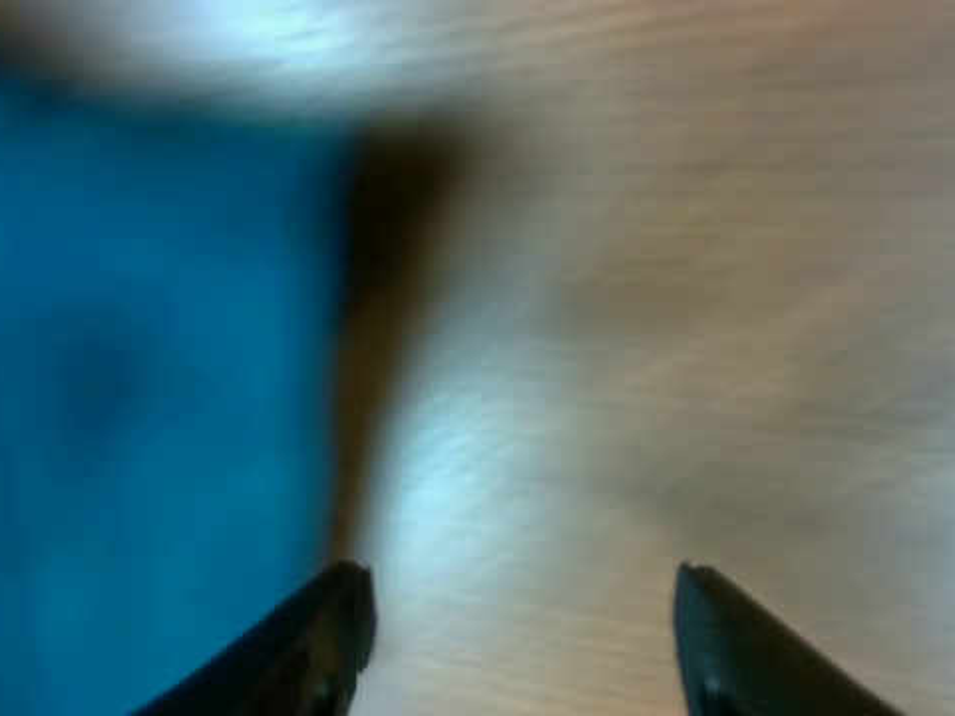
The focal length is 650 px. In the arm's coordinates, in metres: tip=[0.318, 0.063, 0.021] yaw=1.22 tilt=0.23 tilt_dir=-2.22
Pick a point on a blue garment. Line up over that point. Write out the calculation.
Blue garment: pixel (116, 235)
Going straight down, the gripper lands at: (564, 468)
Error right in the picture ~ -0.093 m
Error up in the picture ~ 0.043 m
Picture right, in the arm's axes = (cos(yaw), sin(yaw)) = (cos(1.22), sin(1.22)) = (0.344, 0.939)
Picture up, in the arm's axes = (-sin(yaw), cos(yaw)) = (-0.939, 0.344)
Move = error right * picture right + error up * picture up = -0.093 * (0.344, 0.939) + 0.043 * (-0.939, 0.344) = (-0.072, -0.073) m
Target = tip + move = (0.318, 0.063) + (-0.072, -0.073) = (0.246, -0.010) m
Distance to move = sqrt((-0.072)**2 + (-0.073)**2) = 0.103 m
Lined up already (within 0.02 m)? 0.103 >= 0.02, so no
